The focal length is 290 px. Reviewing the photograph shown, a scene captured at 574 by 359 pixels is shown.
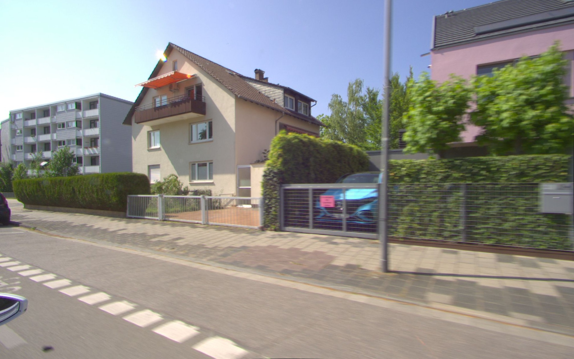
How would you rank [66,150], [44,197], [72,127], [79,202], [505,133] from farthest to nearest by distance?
[72,127] → [66,150] → [44,197] → [79,202] → [505,133]

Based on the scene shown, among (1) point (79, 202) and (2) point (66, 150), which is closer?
(1) point (79, 202)

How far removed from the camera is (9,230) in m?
10.6

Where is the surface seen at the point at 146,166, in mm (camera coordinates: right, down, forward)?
(-12124, -1529, 25170)

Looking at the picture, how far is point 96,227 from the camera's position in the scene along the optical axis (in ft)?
36.4

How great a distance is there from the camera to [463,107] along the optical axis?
6.88 m

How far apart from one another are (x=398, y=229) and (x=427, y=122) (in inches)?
97.3

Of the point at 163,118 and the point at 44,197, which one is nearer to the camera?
the point at 44,197

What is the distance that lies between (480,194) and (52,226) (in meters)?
14.2

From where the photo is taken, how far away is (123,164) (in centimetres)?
4576

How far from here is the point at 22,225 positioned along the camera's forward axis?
12.1 metres

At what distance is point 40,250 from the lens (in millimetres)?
7039

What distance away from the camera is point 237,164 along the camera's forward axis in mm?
19383

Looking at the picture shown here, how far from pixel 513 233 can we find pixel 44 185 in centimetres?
2231

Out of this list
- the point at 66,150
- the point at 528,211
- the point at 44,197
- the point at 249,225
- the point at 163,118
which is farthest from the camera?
the point at 66,150

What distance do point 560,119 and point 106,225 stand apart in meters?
14.0

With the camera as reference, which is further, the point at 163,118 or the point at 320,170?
the point at 163,118

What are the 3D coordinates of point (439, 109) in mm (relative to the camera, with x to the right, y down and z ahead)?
(3366, -1618, 6504)

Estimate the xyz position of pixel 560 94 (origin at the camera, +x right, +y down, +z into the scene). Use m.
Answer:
(5.12, -1.63, 5.50)

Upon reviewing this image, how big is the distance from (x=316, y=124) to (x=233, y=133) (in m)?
10.0

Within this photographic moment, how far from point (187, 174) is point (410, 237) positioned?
18508 millimetres

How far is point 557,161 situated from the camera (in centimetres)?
542

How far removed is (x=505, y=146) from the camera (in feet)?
22.1
